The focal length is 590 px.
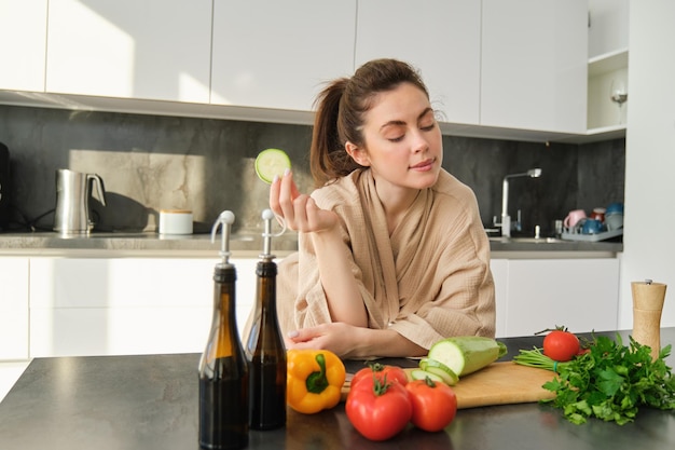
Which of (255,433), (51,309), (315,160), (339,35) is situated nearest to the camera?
(255,433)

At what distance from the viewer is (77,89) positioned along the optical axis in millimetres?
2598

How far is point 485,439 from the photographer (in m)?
0.79

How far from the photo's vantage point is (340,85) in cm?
163

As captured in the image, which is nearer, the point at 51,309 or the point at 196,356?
the point at 196,356

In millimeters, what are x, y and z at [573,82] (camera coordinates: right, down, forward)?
(1320, -797, 3299)

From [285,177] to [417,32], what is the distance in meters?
2.14

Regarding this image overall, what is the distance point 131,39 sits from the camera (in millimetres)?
2631

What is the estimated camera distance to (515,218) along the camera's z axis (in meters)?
3.69

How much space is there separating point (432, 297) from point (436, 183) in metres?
0.33

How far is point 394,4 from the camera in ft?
9.71

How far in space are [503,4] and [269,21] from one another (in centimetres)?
128

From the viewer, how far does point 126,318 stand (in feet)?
8.05

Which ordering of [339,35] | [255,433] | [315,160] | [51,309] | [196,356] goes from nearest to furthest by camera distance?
[255,433], [196,356], [315,160], [51,309], [339,35]

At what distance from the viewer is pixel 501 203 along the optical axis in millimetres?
3650

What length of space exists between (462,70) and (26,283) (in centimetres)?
228

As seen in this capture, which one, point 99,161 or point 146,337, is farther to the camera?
point 99,161

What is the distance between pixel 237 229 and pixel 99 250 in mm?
875

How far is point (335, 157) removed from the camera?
1692 millimetres

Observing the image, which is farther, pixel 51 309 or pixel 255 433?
pixel 51 309

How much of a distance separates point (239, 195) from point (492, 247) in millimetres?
1359

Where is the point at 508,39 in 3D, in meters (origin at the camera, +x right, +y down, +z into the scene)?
(0.92, -1.00, 3.17)

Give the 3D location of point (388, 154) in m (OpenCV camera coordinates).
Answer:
(0.13, -0.17, 1.44)
